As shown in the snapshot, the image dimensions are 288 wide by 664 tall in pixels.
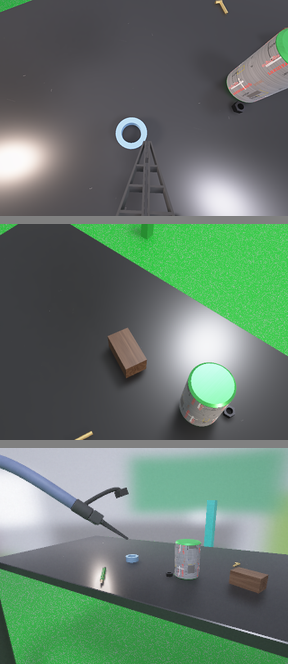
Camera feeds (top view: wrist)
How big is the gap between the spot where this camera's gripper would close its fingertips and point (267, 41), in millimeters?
388

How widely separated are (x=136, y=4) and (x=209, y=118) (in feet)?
1.009

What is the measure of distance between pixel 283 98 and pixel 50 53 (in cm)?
47.3

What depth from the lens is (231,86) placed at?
0.265 metres

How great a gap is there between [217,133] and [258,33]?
0.276 meters

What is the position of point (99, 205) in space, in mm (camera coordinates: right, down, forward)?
(-65, 143, 202)

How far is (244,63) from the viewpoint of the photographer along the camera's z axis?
239 mm

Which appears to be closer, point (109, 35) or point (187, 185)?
point (187, 185)

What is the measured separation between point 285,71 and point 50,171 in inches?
14.11

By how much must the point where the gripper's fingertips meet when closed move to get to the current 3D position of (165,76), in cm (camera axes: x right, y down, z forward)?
(4.0, -9.8, 13.1)

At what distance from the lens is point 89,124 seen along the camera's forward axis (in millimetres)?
236

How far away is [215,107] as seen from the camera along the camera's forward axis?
26.3 cm

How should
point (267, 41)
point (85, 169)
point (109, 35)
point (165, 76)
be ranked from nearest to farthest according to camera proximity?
point (85, 169), point (165, 76), point (109, 35), point (267, 41)

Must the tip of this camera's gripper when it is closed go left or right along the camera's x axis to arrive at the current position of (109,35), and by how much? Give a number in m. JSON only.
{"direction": "left", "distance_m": 0.077}

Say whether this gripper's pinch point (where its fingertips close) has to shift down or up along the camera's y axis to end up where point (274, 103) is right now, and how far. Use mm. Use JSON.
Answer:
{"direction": "up", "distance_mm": 46}

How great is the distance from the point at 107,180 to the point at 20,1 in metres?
2.214

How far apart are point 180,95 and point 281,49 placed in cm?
14.7

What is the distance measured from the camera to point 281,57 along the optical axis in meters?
0.176

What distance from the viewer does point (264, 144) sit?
9.76 inches

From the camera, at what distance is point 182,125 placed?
24.7 centimetres

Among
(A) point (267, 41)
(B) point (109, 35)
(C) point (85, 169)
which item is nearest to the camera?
(C) point (85, 169)

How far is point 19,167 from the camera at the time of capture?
20.9cm

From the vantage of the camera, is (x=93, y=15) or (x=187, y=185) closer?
(x=187, y=185)

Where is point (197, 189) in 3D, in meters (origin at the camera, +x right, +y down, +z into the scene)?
(0.085, 0.128, 0.218)

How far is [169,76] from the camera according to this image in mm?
276

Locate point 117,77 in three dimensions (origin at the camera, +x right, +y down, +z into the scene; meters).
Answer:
(-0.051, -0.058, 0.267)
